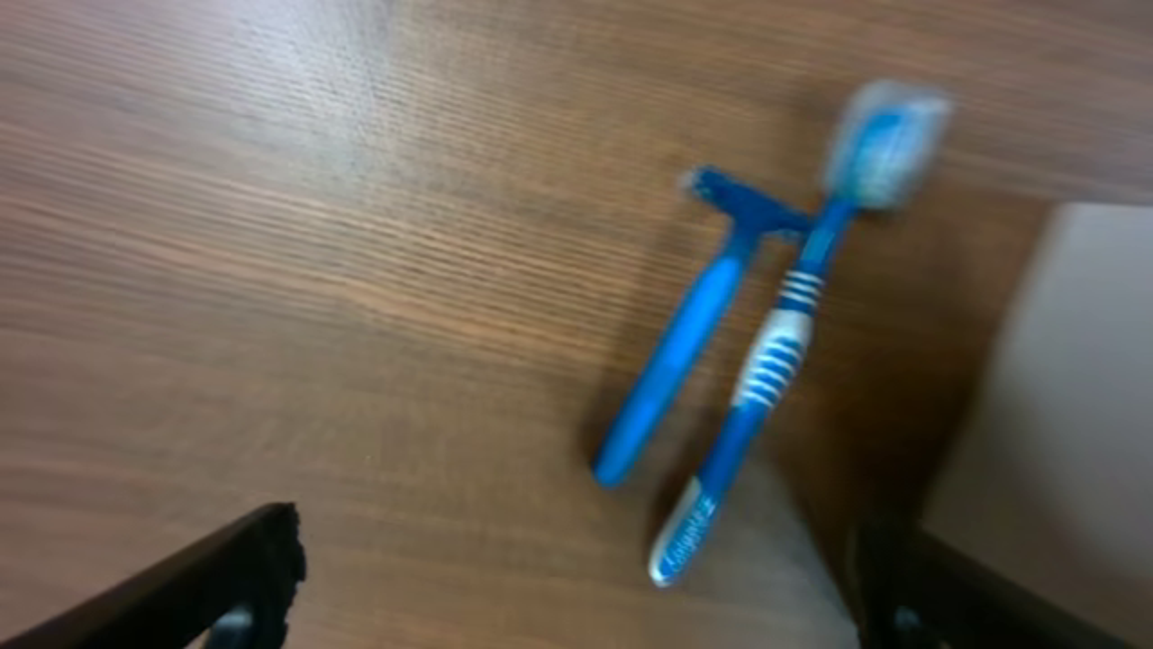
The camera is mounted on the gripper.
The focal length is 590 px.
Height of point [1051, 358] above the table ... 2.3 centimetres
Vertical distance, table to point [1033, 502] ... 4.0 centimetres
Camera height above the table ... 19.3 centimetres
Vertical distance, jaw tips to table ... 11.1 centimetres
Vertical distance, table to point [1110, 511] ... 6.1 centimetres
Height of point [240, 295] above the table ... 0.0 centimetres
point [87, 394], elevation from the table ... 0.0 centimetres
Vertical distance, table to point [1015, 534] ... 4.0 centimetres
